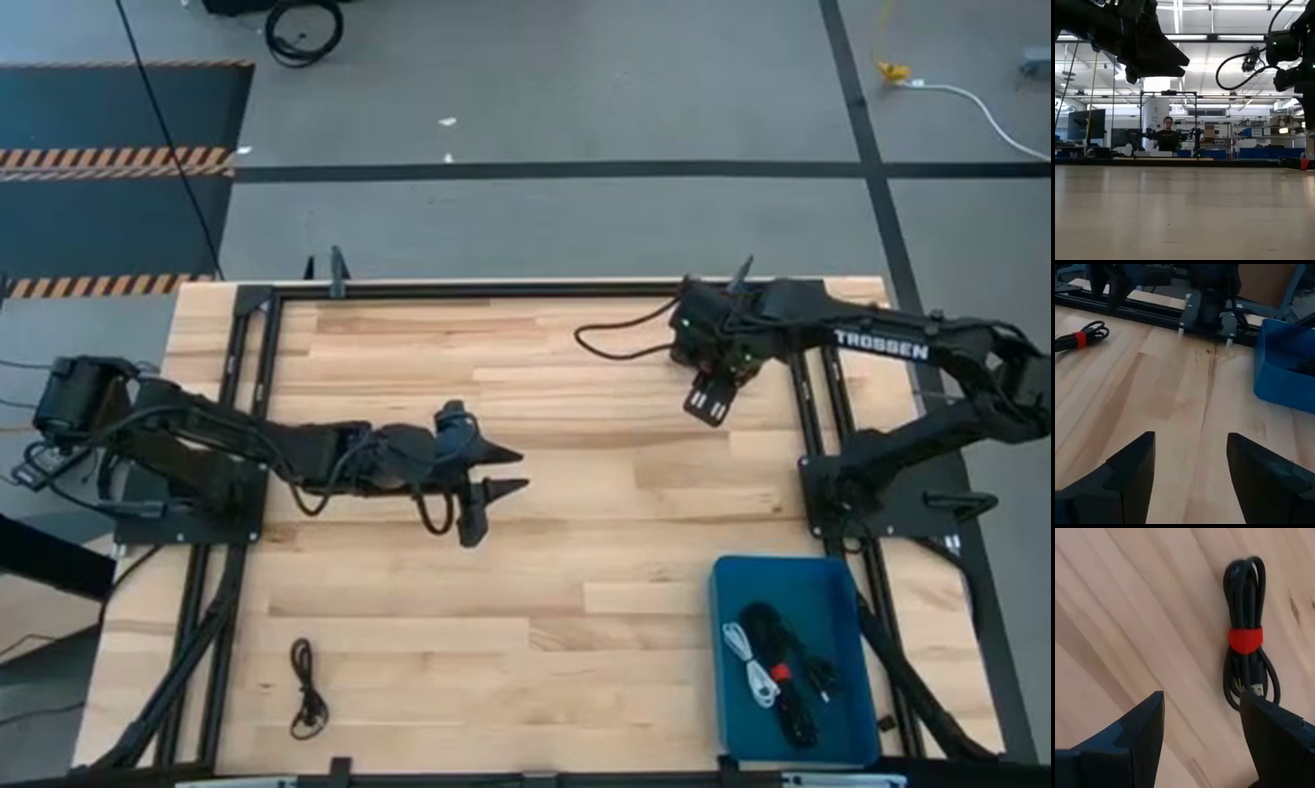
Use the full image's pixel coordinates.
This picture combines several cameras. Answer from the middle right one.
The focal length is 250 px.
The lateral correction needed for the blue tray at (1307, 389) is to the right.
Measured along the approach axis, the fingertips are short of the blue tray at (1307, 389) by 25.9 cm.
